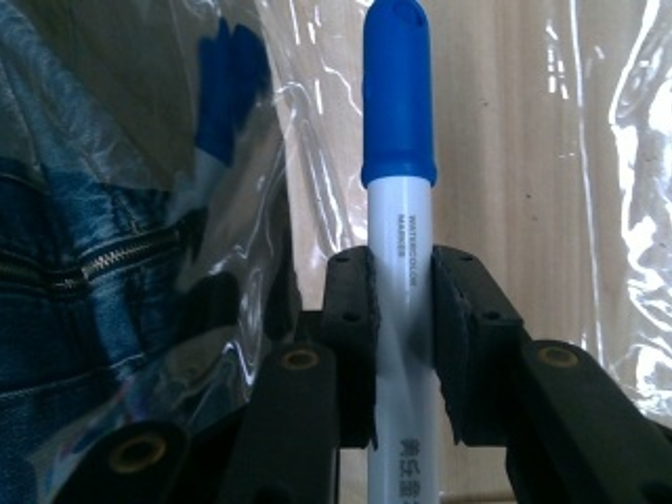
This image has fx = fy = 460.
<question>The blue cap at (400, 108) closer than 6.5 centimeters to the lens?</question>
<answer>Nope</answer>
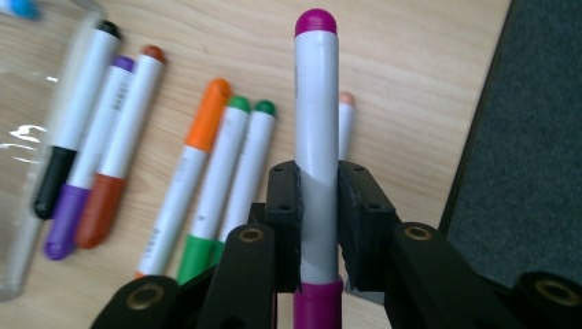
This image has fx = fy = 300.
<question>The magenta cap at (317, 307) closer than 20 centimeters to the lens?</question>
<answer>Yep</answer>
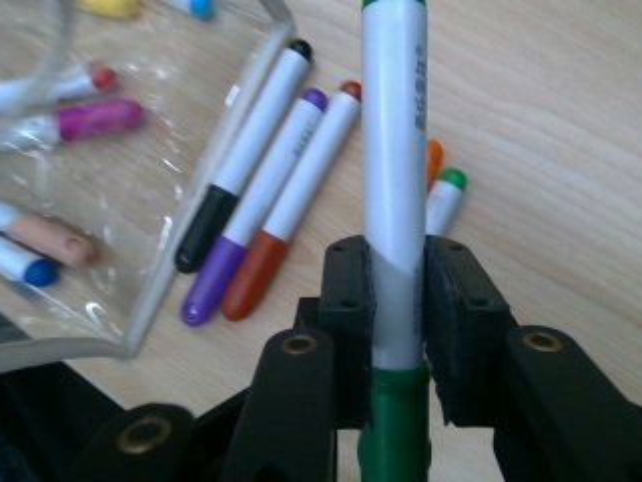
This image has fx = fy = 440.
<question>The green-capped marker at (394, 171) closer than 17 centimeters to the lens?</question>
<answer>Yep</answer>
